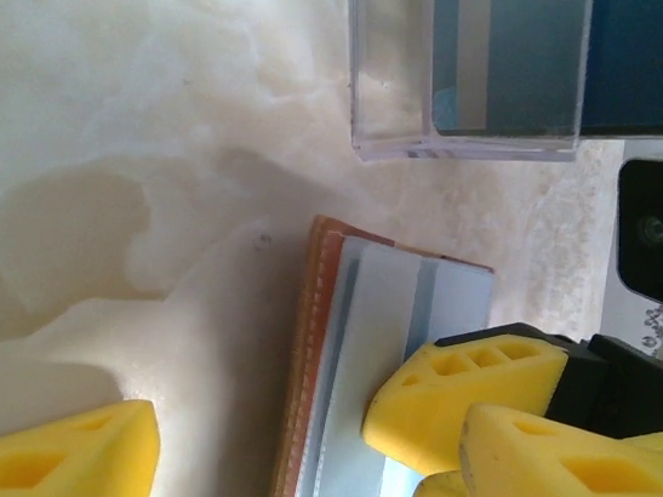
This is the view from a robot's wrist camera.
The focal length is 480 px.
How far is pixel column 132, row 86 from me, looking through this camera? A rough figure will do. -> That's 86 mm.
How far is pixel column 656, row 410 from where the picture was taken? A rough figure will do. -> Looks like 136 mm.
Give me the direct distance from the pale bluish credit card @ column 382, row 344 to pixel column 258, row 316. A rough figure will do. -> Around 37 mm, point to point.
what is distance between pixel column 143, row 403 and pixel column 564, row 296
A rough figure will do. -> I'd say 378 mm.
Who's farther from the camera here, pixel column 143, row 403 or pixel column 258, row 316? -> It's pixel column 258, row 316.
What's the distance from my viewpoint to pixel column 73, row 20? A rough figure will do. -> The depth is 76 mm.
